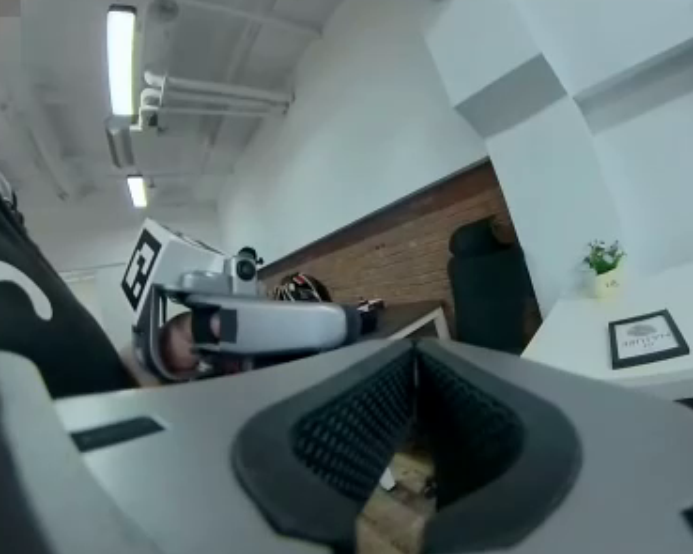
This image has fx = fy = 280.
> Say the depth of the surface at (x=431, y=143).
52.5 in
> What's the distance between the surface at (x=630, y=213) and the surface at (x=502, y=59)?
31.8 in
> Please compute the straight-line distance between the surface at (x=431, y=143) and the surface at (x=620, y=156).
36.7 in
> Between the surface at (x=620, y=156) and the surface at (x=494, y=333), what's closest to the camera?
The surface at (x=620, y=156)
> From the surface at (x=494, y=333), how far is the surface at (x=545, y=15)?
56.5 in
> Is the distance from the camera to the surface at (x=545, y=15) smaller than the distance from the camera to the surface at (x=333, y=325)?
No
> I'd like the distance from the camera to the surface at (x=630, y=213).
29.2 in
> Along the viewing direction, how far away is the surface at (x=502, y=59)?
28.0 in
